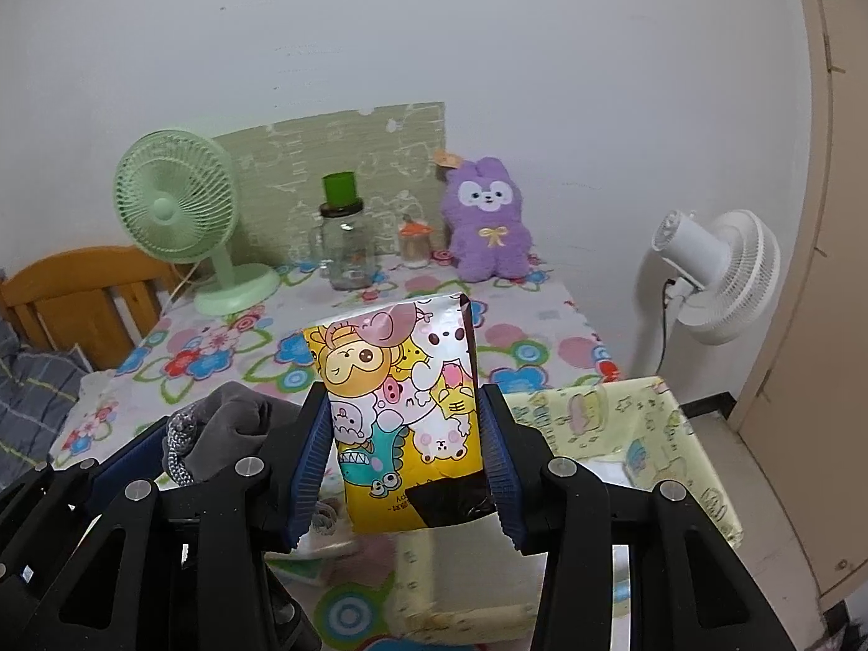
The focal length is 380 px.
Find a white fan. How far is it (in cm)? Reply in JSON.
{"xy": [712, 275], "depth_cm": 55.5}
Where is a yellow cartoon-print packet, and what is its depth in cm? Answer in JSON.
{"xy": [401, 418], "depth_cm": 10.8}
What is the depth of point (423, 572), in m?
0.162
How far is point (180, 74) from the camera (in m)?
0.559
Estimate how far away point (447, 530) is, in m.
0.255
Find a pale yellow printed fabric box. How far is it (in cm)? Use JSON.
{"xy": [650, 443], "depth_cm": 23.5}
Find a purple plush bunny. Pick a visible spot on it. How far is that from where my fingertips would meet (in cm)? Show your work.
Where the fingertips would meet: at (408, 403), depth ≈ 12.9 cm
Purple plush bunny: at (489, 218), depth ≈ 59.2 cm
Ahead = object depth - fingertip depth = 59.2 - 12.9 = 46.3 cm
Right of the fingertips ≈ 13.4 cm
Down from the fingertips ≈ -16.2 cm
Distance = √(ahead² + right² + down²) = √(46.3² + 13.4² + (-16.2)²) = 50.8 cm
